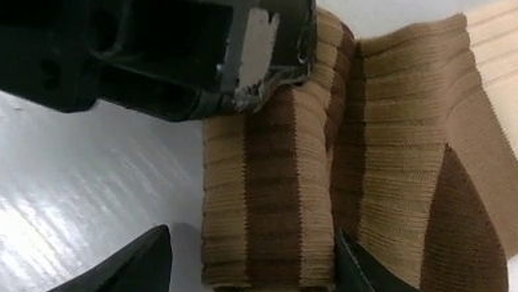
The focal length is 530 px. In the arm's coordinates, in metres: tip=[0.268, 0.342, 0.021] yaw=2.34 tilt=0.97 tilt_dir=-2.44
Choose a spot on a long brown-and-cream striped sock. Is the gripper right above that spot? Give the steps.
Long brown-and-cream striped sock: pixel (501, 120)
Going straight down, the gripper lands at: (246, 242)
Gap right in the picture ≈ 0.083 m
Gap up in the picture ≈ 0.038 m
Picture right, in the arm's axes = (cos(yaw), sin(yaw)) = (cos(2.34), sin(2.34)) = (-0.696, 0.718)
Picture up, in the arm's axes = (-sin(yaw), cos(yaw)) = (-0.718, -0.696)
Move = gap right * picture right + gap up * picture up = 0.083 * (-0.696, 0.718) + 0.038 * (-0.718, -0.696) = (-0.085, 0.033) m
Goal = tip + move = (0.268, 0.342) + (-0.085, 0.033) = (0.183, 0.375) m
Length of the move = sqrt((-0.085)^2 + 0.033^2) = 0.091 m
Lined up (within 0.02 m)? 0.091 >= 0.02, so no
